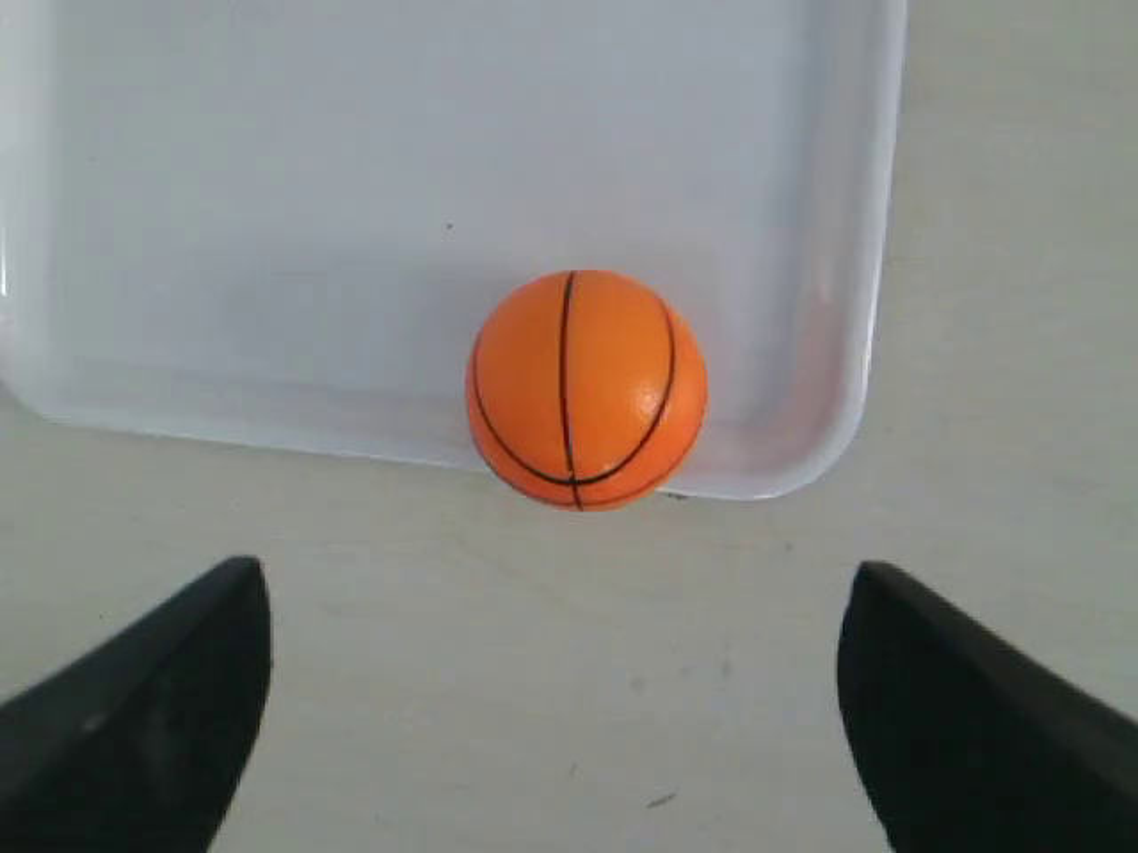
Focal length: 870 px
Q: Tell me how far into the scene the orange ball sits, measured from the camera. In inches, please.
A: 7.6 in
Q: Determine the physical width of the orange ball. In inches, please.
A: 2.2 in
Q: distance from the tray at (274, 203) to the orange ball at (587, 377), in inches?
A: 5.1 in
